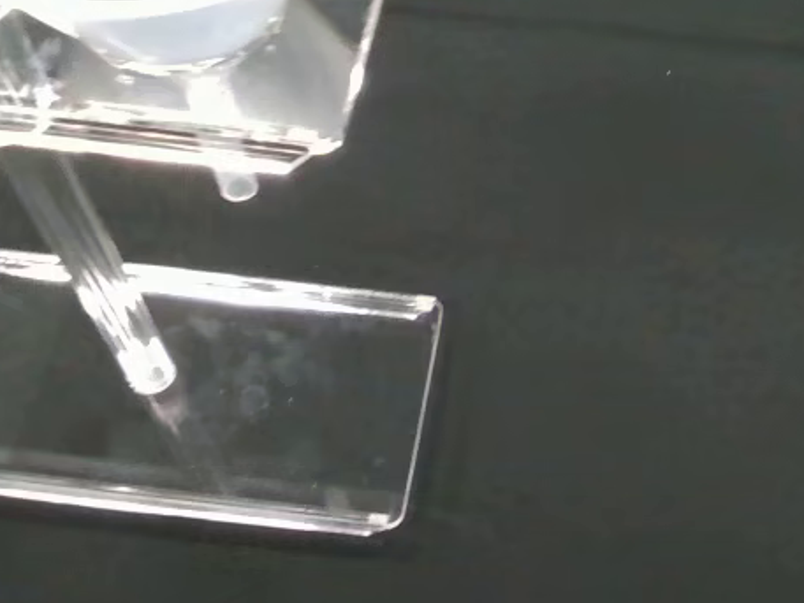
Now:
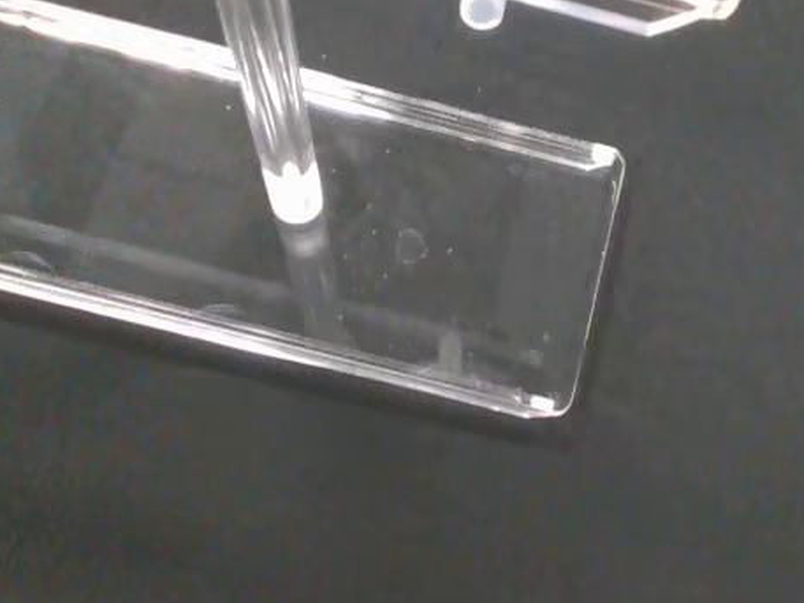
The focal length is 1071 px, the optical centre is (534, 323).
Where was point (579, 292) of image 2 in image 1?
[407, 420]
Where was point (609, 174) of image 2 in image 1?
[429, 319]
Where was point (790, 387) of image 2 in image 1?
[601, 477]
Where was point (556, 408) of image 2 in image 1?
[390, 522]
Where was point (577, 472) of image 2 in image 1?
[412, 576]
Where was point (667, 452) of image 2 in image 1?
[493, 548]
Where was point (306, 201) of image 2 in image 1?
[160, 374]
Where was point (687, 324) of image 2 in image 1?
[505, 435]
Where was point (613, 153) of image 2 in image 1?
[432, 301]
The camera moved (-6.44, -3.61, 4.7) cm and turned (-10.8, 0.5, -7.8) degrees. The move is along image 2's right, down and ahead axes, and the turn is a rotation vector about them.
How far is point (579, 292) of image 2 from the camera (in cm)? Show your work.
Same point in image 1: (407, 420)
Lens distortion: small
Corrected for the turn = (407, 420) rotated by (10.8, -0.5, 7.8) degrees = (399, 199)
Parallax in x = 399 - 579 = -180 px
Pixels from centre = 399 - 534 = -135 px
Depth = (focal length * move right - pixels from centre * move ahead) / parallax = (1071 * (-6.44) - (-135) * 4.7) / (-180) = (-6897.24 - (-634.5)) / (-180) = -6262.74 / (-180) = 34.8 cm
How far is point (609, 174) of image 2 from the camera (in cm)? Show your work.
Same point in image 1: (429, 319)
Lens distortion: small
Corrected for the turn = (429, 319) rotated by (10.8, -0.5, 7.8) degrees = (433, 100)
Parallax in x = 433 - 609 = -176 px
Pixels from centre = 433 - 534 = -101 px
Depth = (focal length * move right - pixels from centre * move ahead) / parallax = (1071 * (-6.44) - (-101) * 4.7) / (-176) = (-6897.24 - (-474.7)) / (-176) = -6422.54 / (-176) = 36.5 cm
